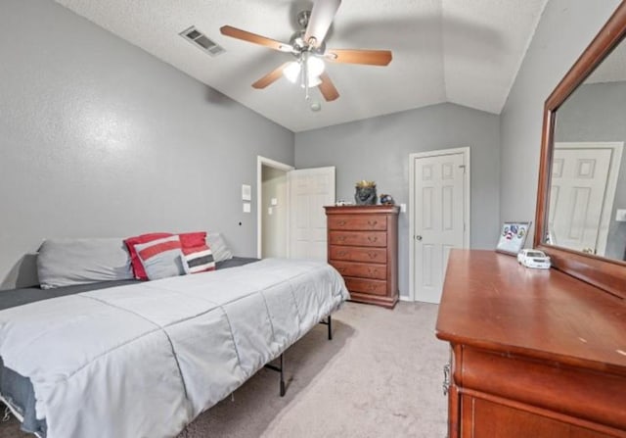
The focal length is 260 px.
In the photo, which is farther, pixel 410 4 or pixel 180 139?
pixel 180 139

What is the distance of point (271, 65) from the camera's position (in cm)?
270

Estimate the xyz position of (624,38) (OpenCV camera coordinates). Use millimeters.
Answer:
(1007, -582, 851)

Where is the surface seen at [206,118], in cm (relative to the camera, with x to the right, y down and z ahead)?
(-122, -116, 303)

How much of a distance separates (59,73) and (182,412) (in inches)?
95.3

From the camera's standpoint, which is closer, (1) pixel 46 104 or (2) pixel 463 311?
(2) pixel 463 311

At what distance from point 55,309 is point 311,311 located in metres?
1.40

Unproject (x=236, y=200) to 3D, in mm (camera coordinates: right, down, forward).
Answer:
(-1000, -242, 3430)

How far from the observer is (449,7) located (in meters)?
1.82

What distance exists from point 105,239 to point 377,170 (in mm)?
3352

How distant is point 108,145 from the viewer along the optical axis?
218 cm

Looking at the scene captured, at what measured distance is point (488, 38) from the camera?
6.59ft

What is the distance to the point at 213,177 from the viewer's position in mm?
3117

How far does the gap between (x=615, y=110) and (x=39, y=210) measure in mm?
3073

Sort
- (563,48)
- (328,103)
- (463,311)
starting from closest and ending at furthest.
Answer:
(463,311) → (563,48) → (328,103)

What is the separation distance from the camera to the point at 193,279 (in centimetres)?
167

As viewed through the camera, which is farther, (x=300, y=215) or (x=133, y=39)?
(x=300, y=215)

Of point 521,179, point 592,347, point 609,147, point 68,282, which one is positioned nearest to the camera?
point 592,347

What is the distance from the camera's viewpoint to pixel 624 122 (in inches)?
32.5

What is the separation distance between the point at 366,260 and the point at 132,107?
9.92 feet

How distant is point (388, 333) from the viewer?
267 cm

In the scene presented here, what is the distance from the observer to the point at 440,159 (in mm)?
3561

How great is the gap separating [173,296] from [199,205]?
5.96 ft
